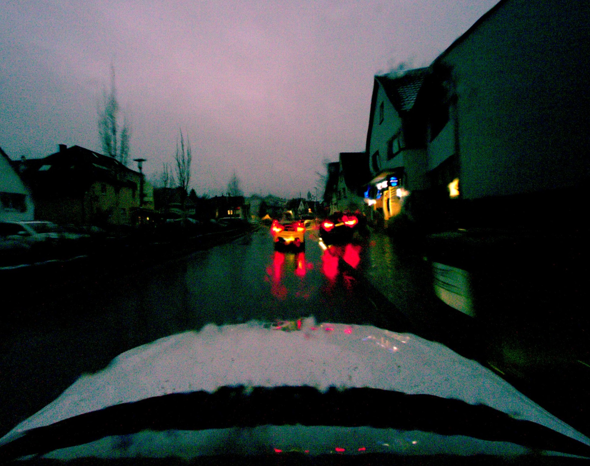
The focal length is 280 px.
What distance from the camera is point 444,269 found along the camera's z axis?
3.04 meters

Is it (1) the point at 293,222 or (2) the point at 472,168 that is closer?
(2) the point at 472,168

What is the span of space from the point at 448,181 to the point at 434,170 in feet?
8.50

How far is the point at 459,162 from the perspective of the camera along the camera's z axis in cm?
973

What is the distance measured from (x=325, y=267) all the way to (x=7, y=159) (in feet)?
79.4

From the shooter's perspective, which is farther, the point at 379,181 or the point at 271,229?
the point at 379,181

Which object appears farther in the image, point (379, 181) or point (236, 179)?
point (236, 179)

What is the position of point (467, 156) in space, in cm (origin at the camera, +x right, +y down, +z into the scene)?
(575, -253, 955)

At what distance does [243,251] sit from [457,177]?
28.9ft

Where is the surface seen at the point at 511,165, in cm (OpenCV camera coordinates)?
(701, -218, 936)

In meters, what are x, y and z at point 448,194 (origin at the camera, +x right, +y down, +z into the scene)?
(7.68, -1.93, 14.41)

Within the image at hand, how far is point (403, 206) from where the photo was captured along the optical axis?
1526 cm

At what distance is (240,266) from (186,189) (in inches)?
375

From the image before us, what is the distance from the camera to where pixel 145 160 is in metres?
13.7

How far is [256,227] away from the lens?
41.4 metres

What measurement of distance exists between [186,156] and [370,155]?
1408 cm

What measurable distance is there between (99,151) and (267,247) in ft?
27.6

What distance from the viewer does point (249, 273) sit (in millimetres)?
7674

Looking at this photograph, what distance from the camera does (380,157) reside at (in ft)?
63.4

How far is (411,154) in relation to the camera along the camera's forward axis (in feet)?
48.2

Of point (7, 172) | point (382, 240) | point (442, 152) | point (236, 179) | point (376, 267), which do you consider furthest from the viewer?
point (236, 179)

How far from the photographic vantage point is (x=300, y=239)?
48.5ft

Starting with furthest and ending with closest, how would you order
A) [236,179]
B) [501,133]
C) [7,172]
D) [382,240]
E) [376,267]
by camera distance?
[236,179], [7,172], [382,240], [501,133], [376,267]
